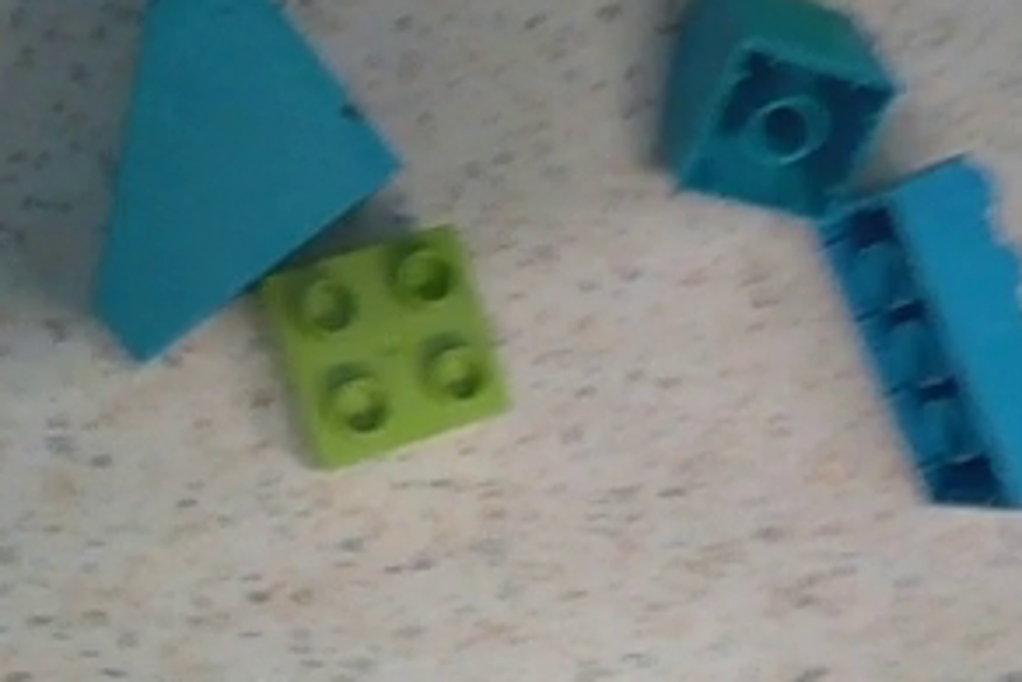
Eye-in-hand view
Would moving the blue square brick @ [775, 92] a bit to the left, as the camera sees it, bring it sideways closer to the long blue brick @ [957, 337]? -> No.
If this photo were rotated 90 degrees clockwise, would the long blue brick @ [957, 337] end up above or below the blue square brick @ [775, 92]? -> Below.
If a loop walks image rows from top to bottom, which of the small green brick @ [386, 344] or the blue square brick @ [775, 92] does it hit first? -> The blue square brick.
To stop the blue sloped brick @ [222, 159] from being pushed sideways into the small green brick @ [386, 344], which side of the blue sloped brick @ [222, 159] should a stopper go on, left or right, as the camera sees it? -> Right.
